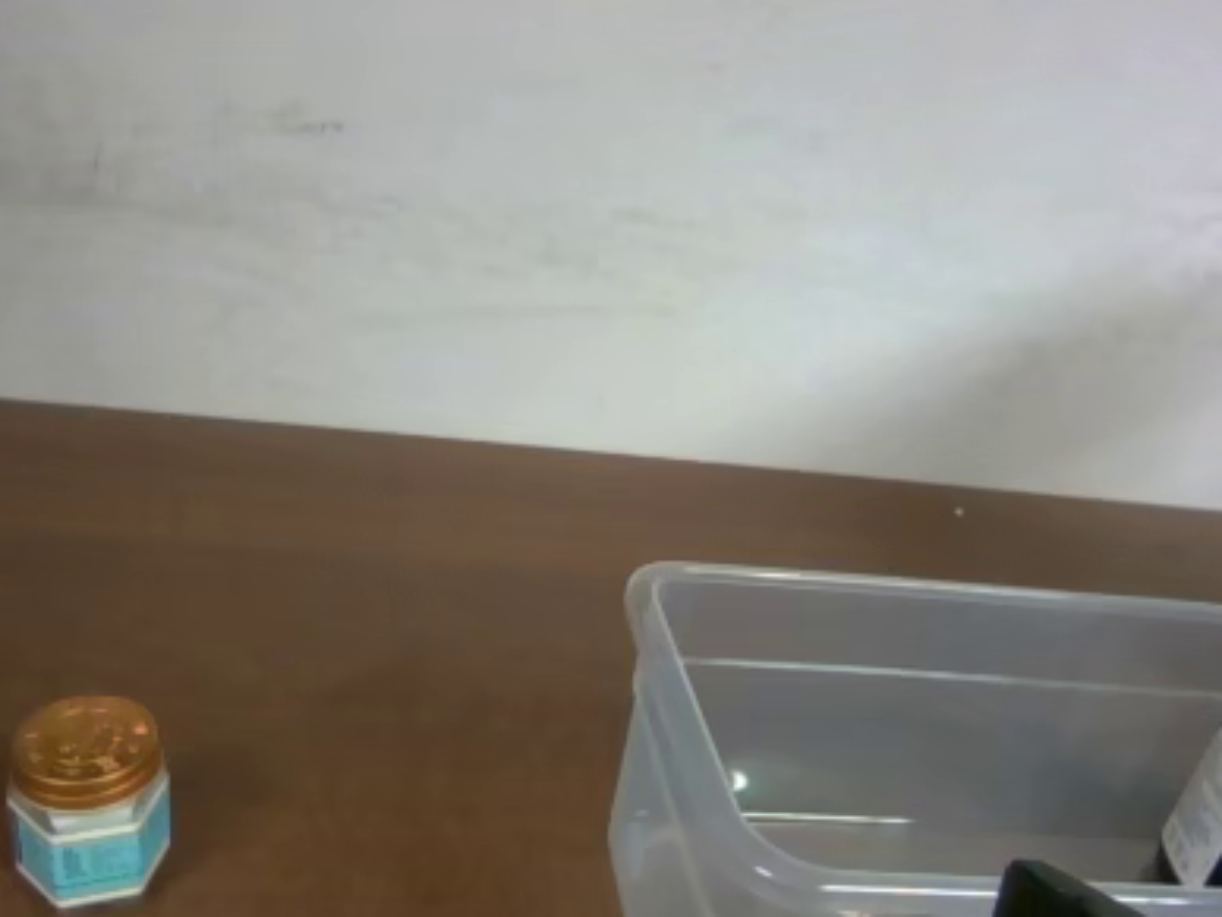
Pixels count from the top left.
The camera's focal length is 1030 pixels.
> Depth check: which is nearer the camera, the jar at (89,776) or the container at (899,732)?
The nearer one is the jar.
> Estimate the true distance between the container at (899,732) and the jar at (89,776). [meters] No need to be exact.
Approximately 0.26 m.
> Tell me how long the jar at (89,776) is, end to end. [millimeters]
59 mm end to end.
